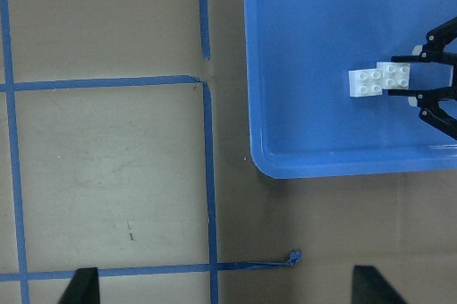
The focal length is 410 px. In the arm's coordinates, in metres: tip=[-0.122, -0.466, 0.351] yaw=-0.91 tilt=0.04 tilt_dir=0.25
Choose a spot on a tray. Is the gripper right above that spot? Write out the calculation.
Tray: pixel (331, 11)
Where the gripper would land: (201, 148)
Error right in the image ~ 0.162 m
Error up in the image ~ 0.167 m
Image right, in the arm's axes = (cos(yaw), sin(yaw)) = (cos(-0.91), sin(-0.91)) = (0.614, -0.790)
Image up, in the arm's axes = (-sin(yaw), cos(yaw)) = (0.790, 0.614)
Move = error right * image right + error up * image up = 0.162 * (0.614, -0.790) + 0.167 * (0.790, 0.614) = (0.231, -0.025) m
Target = tip + move = (-0.122, -0.466) + (0.231, -0.025) = (0.109, -0.491) m
Length of the move = sqrt(0.231**2 + (-0.025)**2) = 0.232 m
Lined up (within 0.02 m)? 0.232 >= 0.02, so no
